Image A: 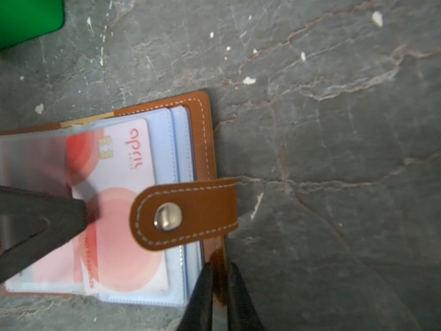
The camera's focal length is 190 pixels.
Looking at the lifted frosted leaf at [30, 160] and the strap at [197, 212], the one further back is the lifted frosted leaf.
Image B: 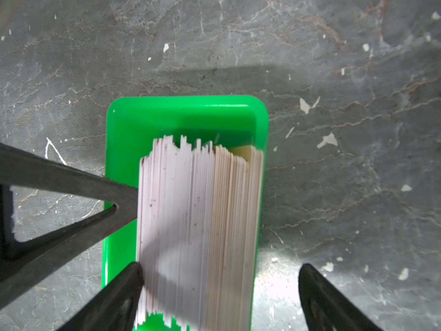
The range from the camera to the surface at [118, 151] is 11.3 cm.
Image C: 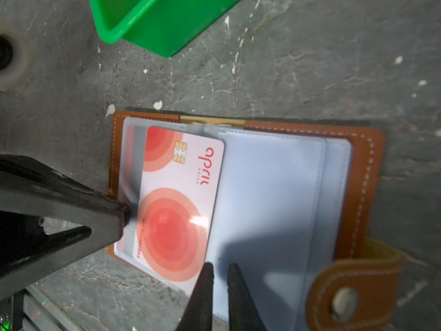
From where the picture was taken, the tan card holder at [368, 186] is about 7.3 cm away.
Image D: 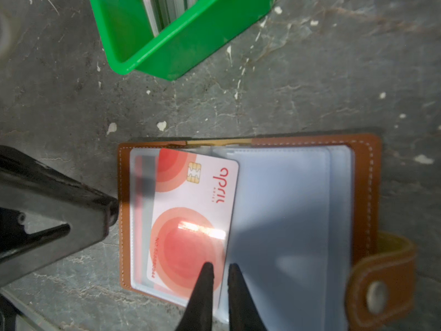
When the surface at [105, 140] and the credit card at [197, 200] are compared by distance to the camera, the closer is the credit card at [197, 200].
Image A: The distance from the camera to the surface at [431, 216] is 7.7 cm.
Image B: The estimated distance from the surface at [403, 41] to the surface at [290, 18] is 6.3 cm.
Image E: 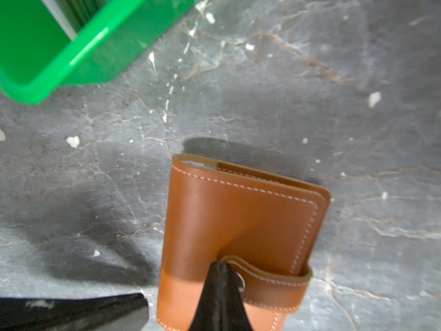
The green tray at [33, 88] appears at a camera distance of 6.0 cm.
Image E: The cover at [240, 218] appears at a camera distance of 8.6 cm.
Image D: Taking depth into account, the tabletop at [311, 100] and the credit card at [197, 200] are 8.3 cm apart.
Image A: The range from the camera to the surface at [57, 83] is 12.5 cm.
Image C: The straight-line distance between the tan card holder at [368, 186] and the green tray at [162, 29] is 11.9 cm.
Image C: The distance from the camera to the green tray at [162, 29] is 9.7 cm.
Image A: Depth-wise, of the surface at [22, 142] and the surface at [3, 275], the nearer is the surface at [3, 275].
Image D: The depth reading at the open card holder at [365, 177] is 8.5 cm.
